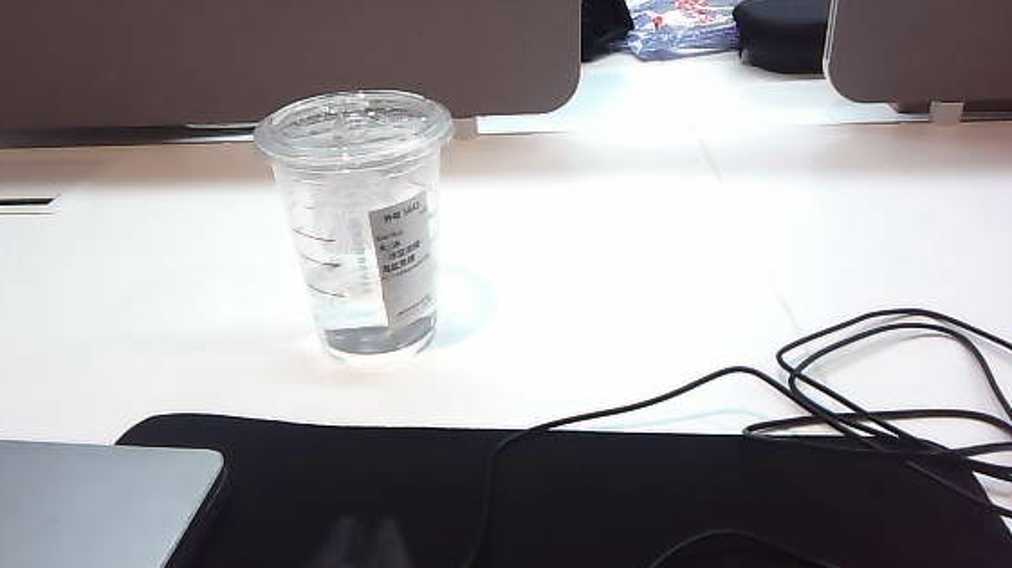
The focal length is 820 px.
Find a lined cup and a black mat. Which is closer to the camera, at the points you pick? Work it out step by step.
Lined cup: at (359, 228), depth ≈ 38.4 cm
Black mat: at (617, 547), depth ≈ 30.0 cm
Comparison: 30.0 < 38.4
Closer: black mat
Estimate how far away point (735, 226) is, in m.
0.548
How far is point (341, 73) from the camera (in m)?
0.718
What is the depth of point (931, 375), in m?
0.389
